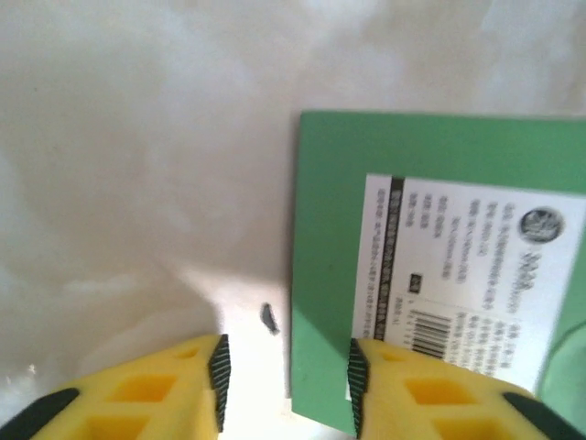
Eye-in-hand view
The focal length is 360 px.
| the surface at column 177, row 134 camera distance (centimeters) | 7.6 |
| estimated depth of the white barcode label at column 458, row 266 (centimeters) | 7.7 |
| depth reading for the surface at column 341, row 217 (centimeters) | 8.6 |
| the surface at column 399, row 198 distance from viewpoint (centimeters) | 7.9 |
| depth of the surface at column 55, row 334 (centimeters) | 7.6 |
